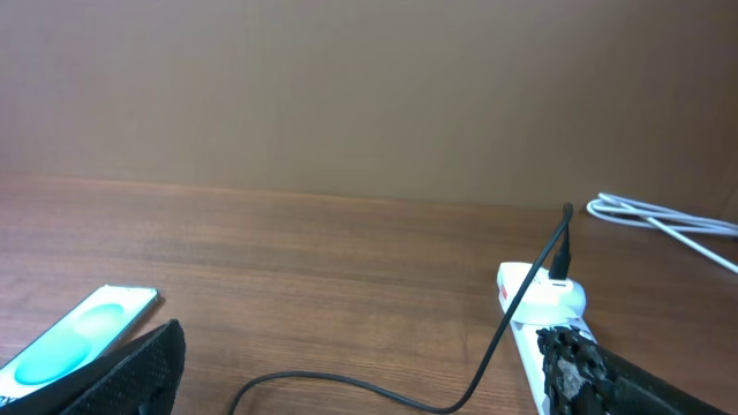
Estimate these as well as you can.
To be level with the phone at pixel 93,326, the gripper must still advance 19.0 centimetres.
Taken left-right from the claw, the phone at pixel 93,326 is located 25.0 centimetres to the left.
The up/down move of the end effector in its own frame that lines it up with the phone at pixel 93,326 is 17.0 centimetres down.
